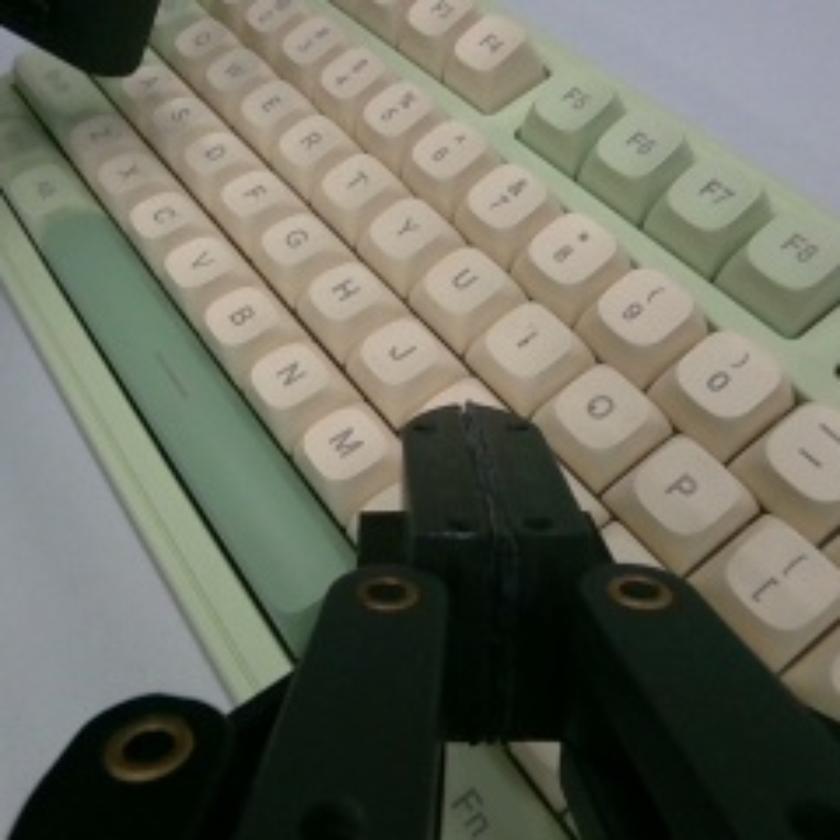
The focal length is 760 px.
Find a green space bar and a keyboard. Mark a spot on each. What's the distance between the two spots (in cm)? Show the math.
Green space bar: at (288, 547), depth ~ 12.8 cm
Keyboard: at (344, 225), depth ~ 16.5 cm
Gap in the image plane ~ 6.4 cm
Depth gap = 16.5 - 12.8 = 3.7 cm
Distance = sqrt(gap in the image plane**2 + depth gap**2) = sqrt(6.4**2 + 3.7**2) = 7.4 cm
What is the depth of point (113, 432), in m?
0.15
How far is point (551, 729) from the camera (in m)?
0.07
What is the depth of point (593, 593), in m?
0.07
